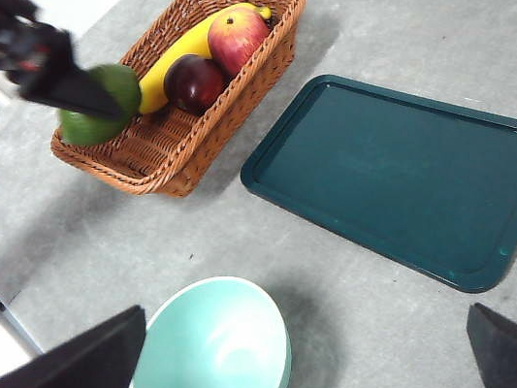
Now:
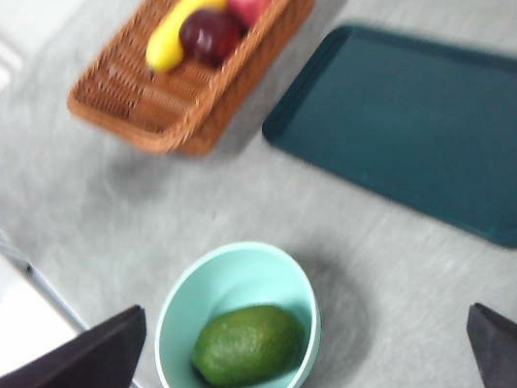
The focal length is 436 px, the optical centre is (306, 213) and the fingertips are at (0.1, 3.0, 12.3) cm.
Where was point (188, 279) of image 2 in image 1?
[164, 312]
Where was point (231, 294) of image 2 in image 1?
[205, 330]
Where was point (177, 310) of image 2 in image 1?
[151, 346]
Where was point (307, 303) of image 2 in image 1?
[279, 342]
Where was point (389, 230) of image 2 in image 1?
[358, 273]
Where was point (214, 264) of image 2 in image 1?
[191, 297]
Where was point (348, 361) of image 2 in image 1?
out of view
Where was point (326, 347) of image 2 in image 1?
out of view
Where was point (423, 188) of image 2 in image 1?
[390, 234]
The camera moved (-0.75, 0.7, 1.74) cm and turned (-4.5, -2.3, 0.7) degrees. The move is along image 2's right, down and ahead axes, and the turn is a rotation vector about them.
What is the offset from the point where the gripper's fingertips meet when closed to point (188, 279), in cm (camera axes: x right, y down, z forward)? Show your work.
Same point in image 1: (164, 312)
Lens distortion: small
With the camera's turn undone = (164, 312) rotated by (4.5, 2.3, -0.7) degrees = (186, 277)
Disparity in x = 186 − 188 = -2 px, too small to triangulate
Depth by eye ≈ 32.4 cm
Right of the camera = (x − centre x) × depth / focal length = (188 − 306) × 32.4 / 436 = -8.8 cm
Down from the camera = (y − centre y) × depth / focal length = (279 − 213) × 32.4 / 436 = 4.9 cm
From the fingertips = (right, down, depth) − fingertips = (-8.8, 4.9, 32.4) − (0.1, 3.0, 12.3) = (-8.9, 1.9, 20.1) cm
Between the fingers? no
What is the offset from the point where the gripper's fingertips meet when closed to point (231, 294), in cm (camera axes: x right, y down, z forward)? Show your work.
Same point in image 1: (205, 330)
Lens distortion: small
With the camera's turn undone = (205, 330) rotated by (4.5, 2.3, -0.7) degrees = (226, 294)
Disparity in x = 226 − 231 = -5 px, too small to triangulate
Depth by eye ≈ 35.2 cm
Right of the camera = (x − centre x) × depth / focal length = (231 − 306) × 35.2 / 436 = -6.1 cm
Down from the camera = (y − centre y) × depth / focal length = (294 − 213) × 35.2 / 436 = 6.5 cm
From the fingertips = (right, down, depth) − fingertips = (-6.1, 6.5, 35.2) − (0.1, 3.0, 12.3) = (-6.2, 3.5, 22.9) cm
Between the fingers? no
